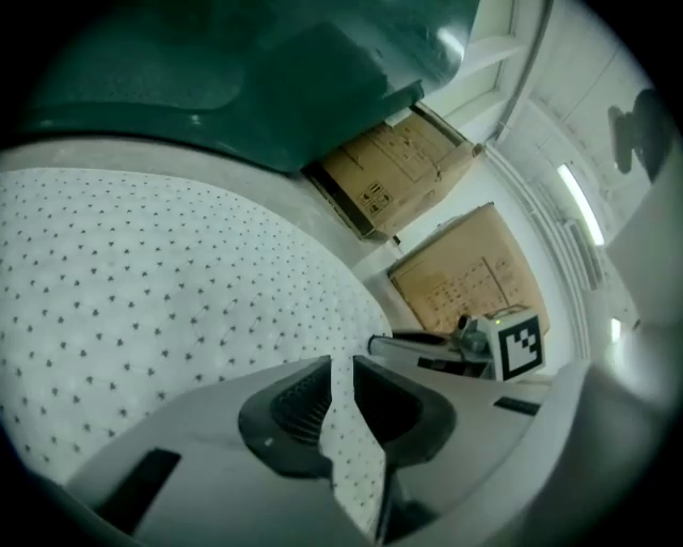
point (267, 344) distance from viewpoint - 106 mm
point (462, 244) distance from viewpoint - 432 mm
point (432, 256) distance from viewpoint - 482 mm
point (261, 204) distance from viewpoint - 227 mm
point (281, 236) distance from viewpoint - 199 mm
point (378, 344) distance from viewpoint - 179 mm
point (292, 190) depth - 370 mm
